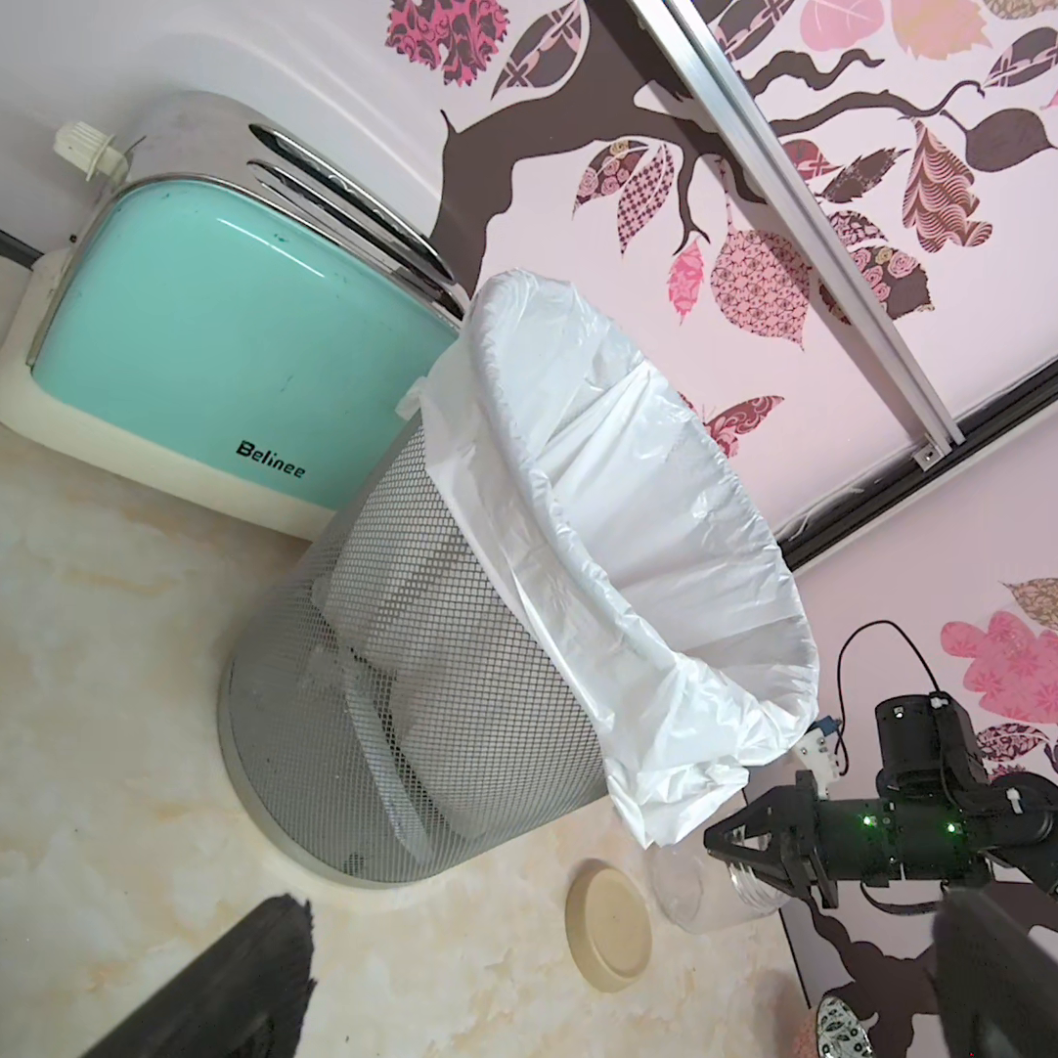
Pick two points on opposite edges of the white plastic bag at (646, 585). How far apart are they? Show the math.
Real size ≈ 22.4 cm
Edges: (480, 290), (748, 765)
Size in pixels = sqrt((748 - 480)^2 + (765 - 290)^2) = 545 px
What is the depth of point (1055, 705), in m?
0.721
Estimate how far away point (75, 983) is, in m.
0.291
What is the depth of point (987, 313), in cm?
74.1
